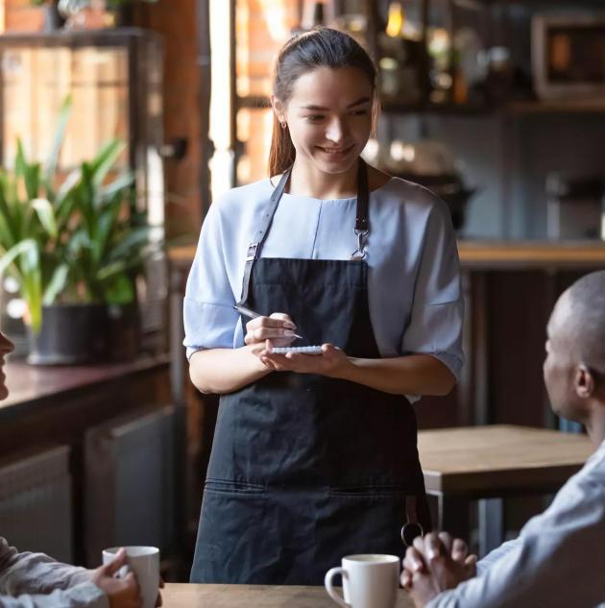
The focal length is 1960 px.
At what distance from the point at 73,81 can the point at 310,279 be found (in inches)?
149

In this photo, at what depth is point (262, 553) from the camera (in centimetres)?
298

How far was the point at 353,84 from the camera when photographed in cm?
291

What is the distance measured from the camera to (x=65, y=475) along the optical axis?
5595 millimetres

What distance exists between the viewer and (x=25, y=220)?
242 inches

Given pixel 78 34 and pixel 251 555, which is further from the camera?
pixel 78 34

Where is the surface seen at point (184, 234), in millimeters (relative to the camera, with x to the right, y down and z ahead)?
(-452, -266, 7552)

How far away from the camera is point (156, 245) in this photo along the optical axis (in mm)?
6682

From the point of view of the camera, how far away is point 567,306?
2.26m

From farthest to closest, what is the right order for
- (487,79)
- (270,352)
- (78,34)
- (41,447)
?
(487,79), (78,34), (41,447), (270,352)

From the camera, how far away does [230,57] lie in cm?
695

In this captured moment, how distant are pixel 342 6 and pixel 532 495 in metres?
4.61

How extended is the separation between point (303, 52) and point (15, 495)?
2361 millimetres

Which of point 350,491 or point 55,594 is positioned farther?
point 350,491

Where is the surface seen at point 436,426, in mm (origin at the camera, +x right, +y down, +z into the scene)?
(486, 446, 7128)

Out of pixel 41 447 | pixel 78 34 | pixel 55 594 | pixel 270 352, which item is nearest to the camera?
pixel 55 594

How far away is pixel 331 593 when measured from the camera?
2.22 meters

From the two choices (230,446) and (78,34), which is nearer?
(230,446)

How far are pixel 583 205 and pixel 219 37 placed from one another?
3306 millimetres

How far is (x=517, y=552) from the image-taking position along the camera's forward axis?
2108mm

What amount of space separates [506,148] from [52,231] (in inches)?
202

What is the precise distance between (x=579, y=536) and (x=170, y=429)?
5.00 m

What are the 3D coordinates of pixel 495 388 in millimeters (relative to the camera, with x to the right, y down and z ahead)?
(707, 310, 7207)
